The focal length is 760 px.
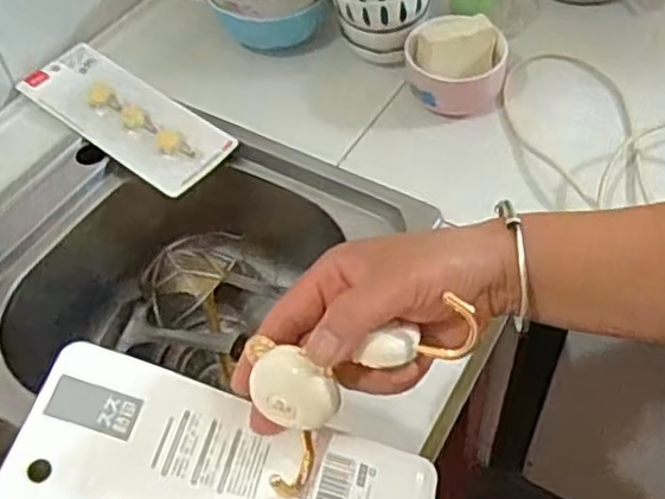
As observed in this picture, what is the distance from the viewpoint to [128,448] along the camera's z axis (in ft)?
1.22

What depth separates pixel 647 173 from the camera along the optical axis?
765 mm

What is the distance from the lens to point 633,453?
944 millimetres

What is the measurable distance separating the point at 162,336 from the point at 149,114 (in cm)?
23.9

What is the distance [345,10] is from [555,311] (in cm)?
52.5

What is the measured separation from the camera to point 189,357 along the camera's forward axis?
79.9cm

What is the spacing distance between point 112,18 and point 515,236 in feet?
2.38

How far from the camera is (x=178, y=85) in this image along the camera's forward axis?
874 mm

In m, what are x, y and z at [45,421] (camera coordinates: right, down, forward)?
(-0.129, 0.077, 0.366)

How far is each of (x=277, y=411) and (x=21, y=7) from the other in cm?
71.8

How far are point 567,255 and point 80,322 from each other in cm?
62.6

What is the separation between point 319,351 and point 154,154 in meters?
0.51

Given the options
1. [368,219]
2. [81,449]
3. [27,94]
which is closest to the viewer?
[81,449]

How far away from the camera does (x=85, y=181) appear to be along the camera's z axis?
0.81 m

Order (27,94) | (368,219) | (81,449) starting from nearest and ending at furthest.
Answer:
1. (81,449)
2. (368,219)
3. (27,94)

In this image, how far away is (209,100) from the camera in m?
0.86

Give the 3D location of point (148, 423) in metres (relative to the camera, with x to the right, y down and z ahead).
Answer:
(-0.086, 0.082, 0.381)

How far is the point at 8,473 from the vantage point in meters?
0.35

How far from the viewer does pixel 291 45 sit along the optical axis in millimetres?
888

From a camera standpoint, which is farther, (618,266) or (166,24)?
(166,24)

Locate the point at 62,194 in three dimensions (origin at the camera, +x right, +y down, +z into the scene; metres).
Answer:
(-0.274, -0.057, 0.804)

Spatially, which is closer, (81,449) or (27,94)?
(81,449)

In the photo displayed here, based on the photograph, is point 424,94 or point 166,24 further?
point 166,24
